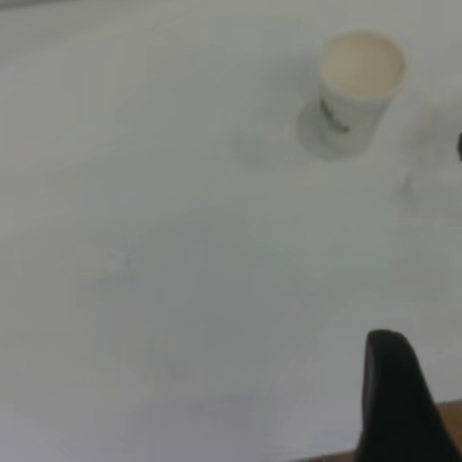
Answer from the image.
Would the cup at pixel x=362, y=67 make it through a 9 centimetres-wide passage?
Yes.
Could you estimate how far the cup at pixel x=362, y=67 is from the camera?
It's roughly 55.7 centimetres from the lens.
